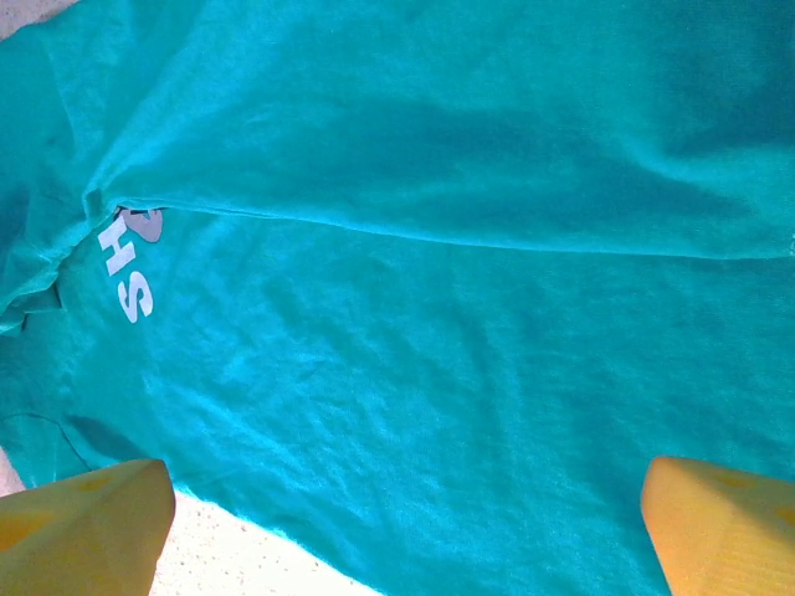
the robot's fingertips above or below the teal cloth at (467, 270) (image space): below
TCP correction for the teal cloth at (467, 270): 2.3cm to the right, then 0.5cm up
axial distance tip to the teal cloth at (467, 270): 9.5cm
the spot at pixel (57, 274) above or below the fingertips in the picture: above
